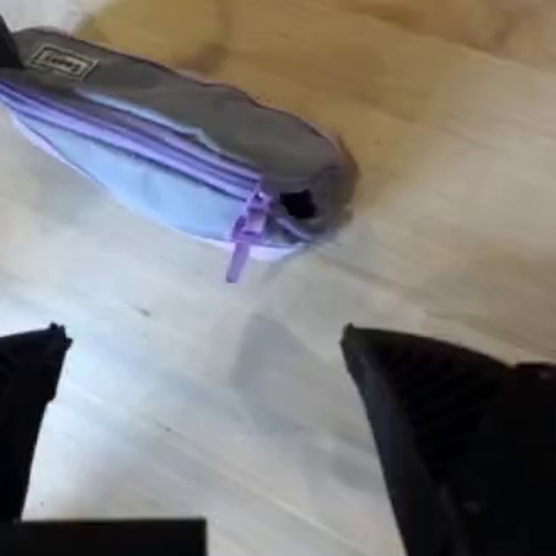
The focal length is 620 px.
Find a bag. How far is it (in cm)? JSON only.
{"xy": [213, 160], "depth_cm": 29.7}
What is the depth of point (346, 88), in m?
0.355
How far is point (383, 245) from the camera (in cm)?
34.9
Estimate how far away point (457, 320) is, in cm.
33.7
